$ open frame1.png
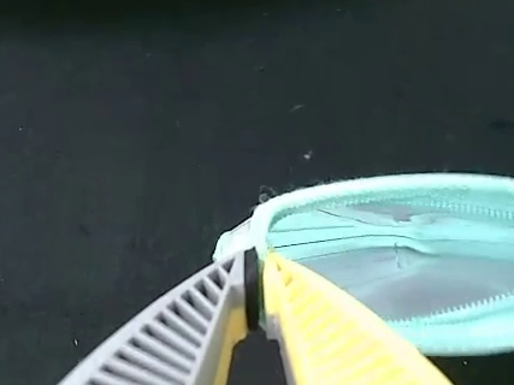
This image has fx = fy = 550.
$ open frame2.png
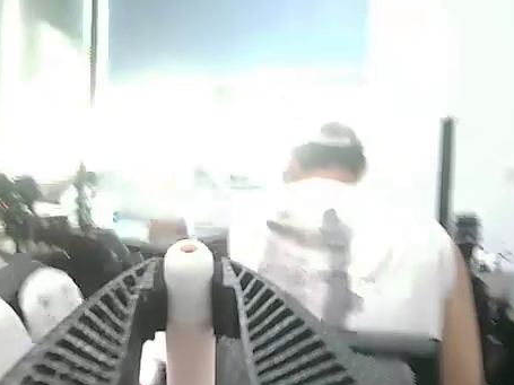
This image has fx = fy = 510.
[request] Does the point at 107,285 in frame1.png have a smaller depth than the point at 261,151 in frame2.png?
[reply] Yep.
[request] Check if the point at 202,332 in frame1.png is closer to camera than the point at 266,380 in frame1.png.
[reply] Yep.
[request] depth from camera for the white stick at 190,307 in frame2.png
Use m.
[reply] 0.125
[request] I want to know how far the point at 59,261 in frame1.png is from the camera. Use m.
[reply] 0.319
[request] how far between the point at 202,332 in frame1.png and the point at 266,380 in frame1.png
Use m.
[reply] 0.199
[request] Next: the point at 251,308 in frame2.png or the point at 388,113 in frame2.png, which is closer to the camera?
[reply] point at 251,308 in frame2.png
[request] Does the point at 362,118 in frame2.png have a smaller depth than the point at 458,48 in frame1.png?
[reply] Nope.
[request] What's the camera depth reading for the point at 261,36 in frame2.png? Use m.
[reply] 2.113
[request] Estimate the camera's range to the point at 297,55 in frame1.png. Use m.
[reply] 0.392
